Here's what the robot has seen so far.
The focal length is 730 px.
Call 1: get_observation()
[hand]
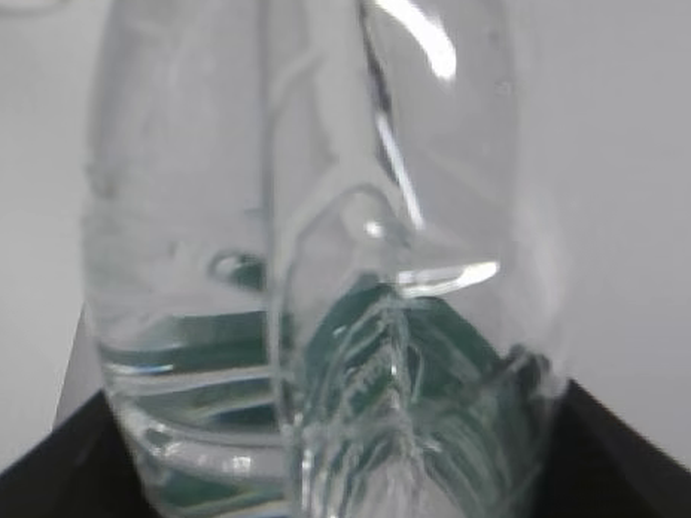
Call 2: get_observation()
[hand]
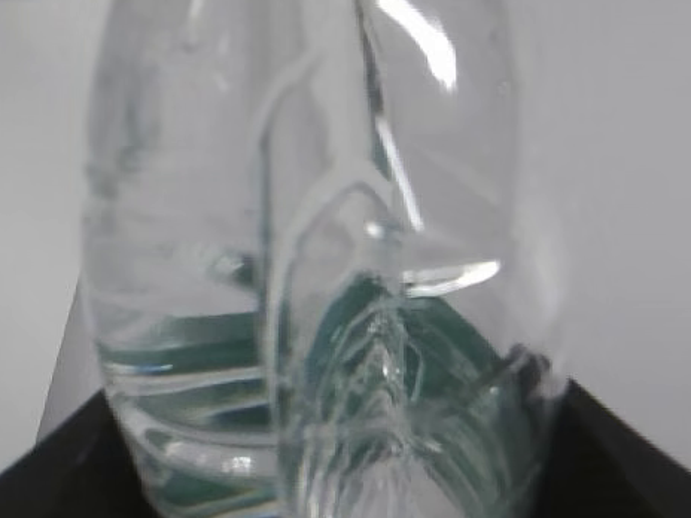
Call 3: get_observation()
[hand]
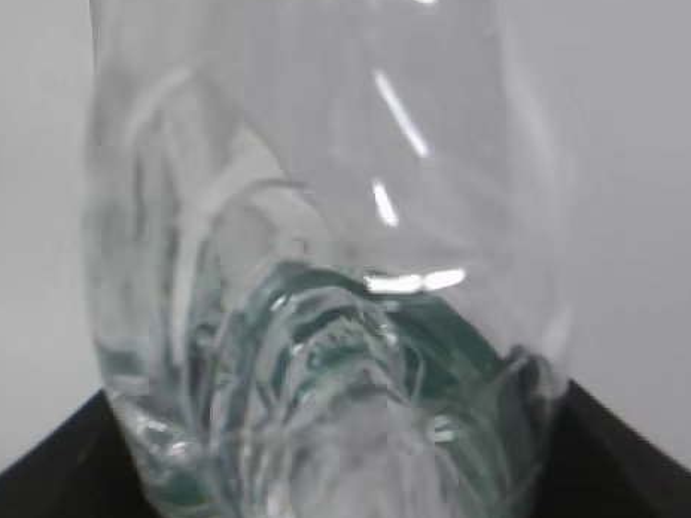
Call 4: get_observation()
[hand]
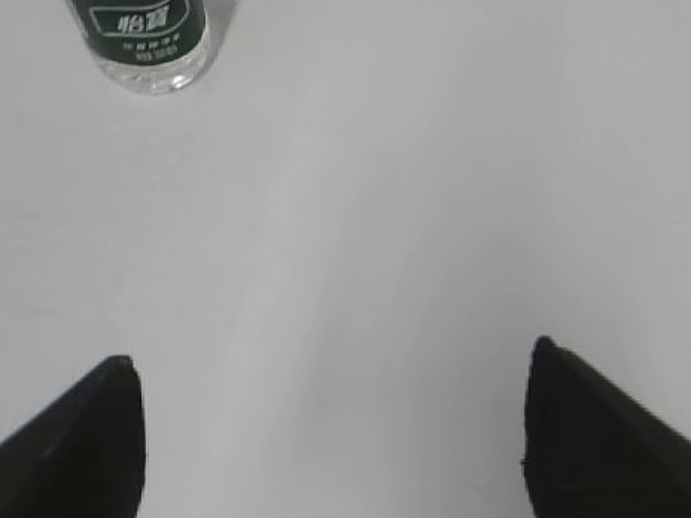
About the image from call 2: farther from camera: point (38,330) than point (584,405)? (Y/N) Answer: Y
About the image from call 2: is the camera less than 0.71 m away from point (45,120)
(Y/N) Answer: Y
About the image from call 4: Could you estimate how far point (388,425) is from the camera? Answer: I'd estimate 0.306 m.
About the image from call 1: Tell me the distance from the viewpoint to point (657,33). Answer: It's 0.395 m away.
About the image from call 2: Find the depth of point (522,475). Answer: 0.111 m.
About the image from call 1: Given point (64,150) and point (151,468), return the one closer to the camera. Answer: Going with point (151,468).
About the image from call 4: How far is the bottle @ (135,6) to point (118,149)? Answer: My estimate is 0.077 m.
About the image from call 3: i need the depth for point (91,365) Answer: The depth is 0.439 m.
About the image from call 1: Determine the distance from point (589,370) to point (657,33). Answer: About 0.185 m, straight-line.
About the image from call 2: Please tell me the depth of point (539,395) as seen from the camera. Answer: Looks like 0.105 m.
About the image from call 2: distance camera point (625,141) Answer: Depth: 0.385 m.
